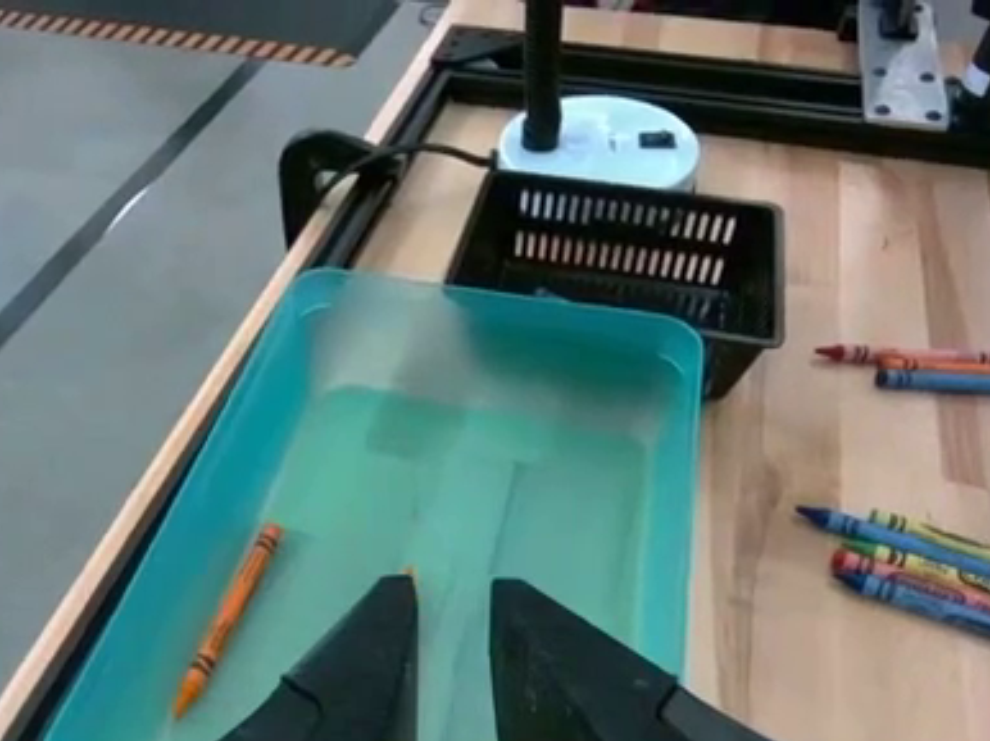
If the teal tray seen at <629, 514> stays put, which way does the orange crayon go to reach it, right or left?
1: right 2: left
-> 1
Should the gripper go down or up in the frame to widen its gap from the orange crayon?
1: down 2: up
-> 2
Does a forward move of 44 cm take the gripper's fingertips past the orange crayon?
1: Yes 2: No
-> 1
